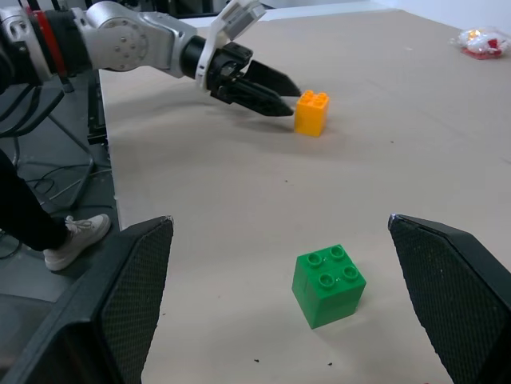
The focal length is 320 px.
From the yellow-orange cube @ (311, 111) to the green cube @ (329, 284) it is 21.4cm.
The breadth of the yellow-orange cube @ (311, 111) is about 3.3cm.
